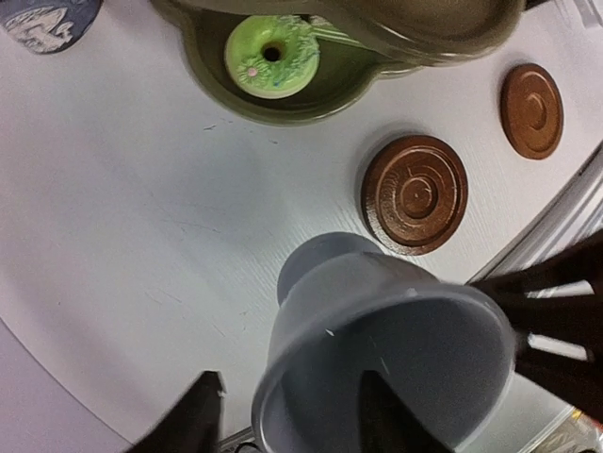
Compared with the spot at pixel 98,192, is the pot seen at 42,21 closer to the camera? yes
Find the depth of the spot at pixel 568,172. In meters, please. Leave out the unit. 0.306
How far does the spot at pixel 553,367 lie from the point of view of this shot? In meters, please. Leave out the unit. 0.082
What's the straight distance from the pot seen at 42,21 over to the spot at pixel 410,221? In meters, please. Leave out the unit. 0.349
Give me the depth of the spot at pixel 502,435. In meters, please. Leave out the unit. 0.408
At what distance from the camera does the spot at pixel 410,221 appear? In meters, please. Leave out the unit. 0.276
